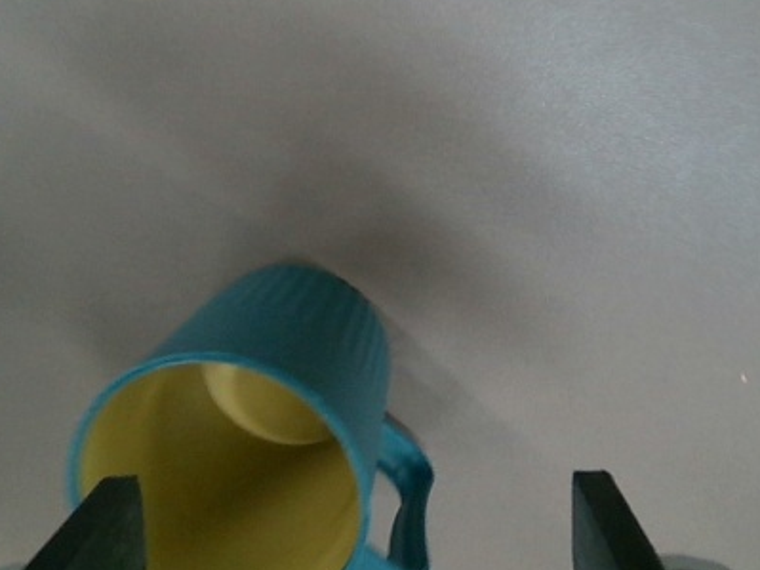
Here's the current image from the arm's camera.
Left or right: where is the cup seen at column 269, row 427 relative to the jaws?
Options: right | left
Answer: left
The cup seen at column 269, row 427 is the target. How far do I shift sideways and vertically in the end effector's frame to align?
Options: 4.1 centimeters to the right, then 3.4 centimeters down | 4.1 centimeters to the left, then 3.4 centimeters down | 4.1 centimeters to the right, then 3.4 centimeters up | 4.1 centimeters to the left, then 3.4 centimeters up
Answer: 4.1 centimeters to the left, then 3.4 centimeters down
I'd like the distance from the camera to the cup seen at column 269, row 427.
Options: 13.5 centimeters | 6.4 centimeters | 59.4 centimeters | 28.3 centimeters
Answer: 28.3 centimeters
